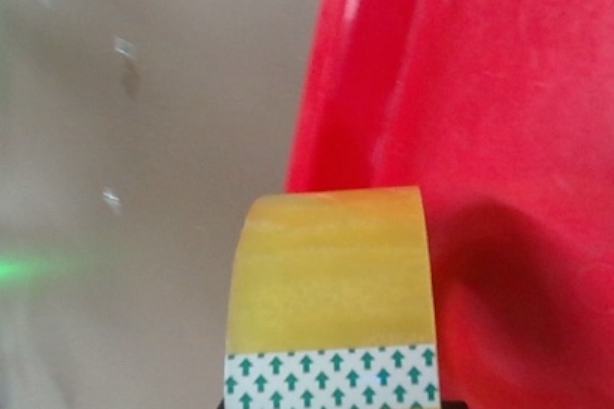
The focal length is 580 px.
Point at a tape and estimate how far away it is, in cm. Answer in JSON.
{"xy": [338, 293], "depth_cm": 13.4}
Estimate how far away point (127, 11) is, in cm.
42.7
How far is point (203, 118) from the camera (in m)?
0.359
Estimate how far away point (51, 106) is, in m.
0.585
